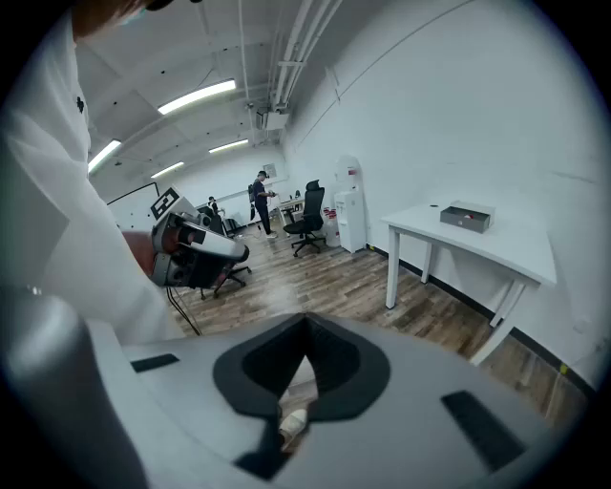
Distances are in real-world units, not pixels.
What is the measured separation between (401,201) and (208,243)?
1572 millimetres

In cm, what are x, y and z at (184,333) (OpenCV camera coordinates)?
(-136.0, 102.1, 119.0)

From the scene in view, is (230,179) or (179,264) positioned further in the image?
(230,179)

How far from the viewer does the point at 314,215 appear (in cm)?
225.2

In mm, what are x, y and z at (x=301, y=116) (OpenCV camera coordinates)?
(-84, -2693, 2471)

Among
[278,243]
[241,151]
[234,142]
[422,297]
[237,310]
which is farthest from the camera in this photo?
[241,151]

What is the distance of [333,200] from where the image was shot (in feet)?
8.45

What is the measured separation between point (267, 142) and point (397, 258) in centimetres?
528.1

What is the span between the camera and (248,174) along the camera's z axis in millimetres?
4502

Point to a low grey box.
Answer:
[468,218]

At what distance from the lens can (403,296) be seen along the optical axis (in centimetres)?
111.0

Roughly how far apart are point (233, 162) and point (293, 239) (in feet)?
11.82

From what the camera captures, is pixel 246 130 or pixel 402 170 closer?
pixel 402 170

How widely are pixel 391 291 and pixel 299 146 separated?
141.34 inches

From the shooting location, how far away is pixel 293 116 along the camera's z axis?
9.208 ft

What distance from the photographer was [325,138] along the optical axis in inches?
81.51

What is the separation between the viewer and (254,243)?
135.08 inches

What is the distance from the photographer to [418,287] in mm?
1125
